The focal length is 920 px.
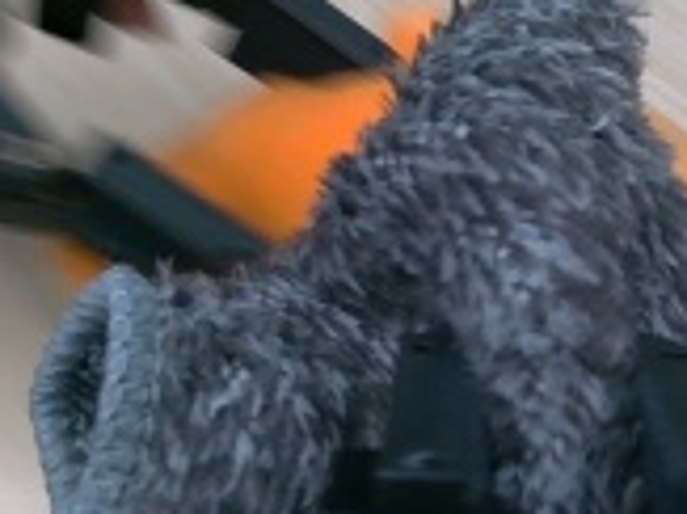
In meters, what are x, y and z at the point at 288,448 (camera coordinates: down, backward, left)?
(0.019, -0.091, 0.005)

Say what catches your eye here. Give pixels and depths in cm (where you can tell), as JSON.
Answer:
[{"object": "grey cloth", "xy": [486, 204], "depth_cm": 9.1}, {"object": "orange plush", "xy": [263, 157]}]

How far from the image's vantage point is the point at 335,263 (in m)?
0.10

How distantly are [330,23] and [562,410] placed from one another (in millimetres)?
130

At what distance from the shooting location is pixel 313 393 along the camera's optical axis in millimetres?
93

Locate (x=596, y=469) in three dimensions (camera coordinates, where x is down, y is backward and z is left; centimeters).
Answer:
(1.9, -7.9, -2.3)

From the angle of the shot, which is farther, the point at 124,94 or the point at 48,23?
the point at 124,94

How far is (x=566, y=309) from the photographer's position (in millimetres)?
85

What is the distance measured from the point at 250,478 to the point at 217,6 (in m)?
0.13

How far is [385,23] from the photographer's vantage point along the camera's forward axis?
0.33 metres

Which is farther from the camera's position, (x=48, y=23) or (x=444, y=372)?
(x=48, y=23)

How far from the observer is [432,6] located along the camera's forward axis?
13.20 inches

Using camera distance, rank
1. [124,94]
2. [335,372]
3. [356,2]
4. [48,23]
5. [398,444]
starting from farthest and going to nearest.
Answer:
1. [356,2]
2. [124,94]
3. [48,23]
4. [335,372]
5. [398,444]

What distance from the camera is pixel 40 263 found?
10.55 inches

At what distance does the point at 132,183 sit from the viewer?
0.526 ft

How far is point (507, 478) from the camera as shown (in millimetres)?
79

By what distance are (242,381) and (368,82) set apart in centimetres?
10.7

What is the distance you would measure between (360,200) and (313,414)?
0.89 inches
